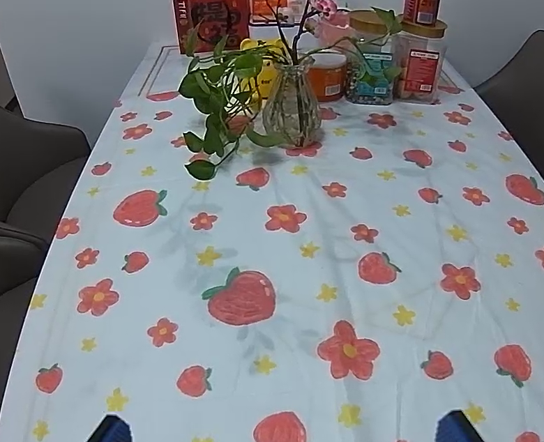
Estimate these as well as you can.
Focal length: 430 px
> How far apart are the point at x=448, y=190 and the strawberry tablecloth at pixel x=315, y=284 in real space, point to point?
11.0 inches
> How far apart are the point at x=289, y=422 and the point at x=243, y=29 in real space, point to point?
36.6 inches
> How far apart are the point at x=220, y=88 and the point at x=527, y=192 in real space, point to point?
20.5 inches
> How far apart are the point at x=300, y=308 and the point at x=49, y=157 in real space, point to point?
41.7 inches
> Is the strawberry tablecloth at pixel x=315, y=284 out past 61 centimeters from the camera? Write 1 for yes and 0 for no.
0
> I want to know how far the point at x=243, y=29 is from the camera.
39.4 inches
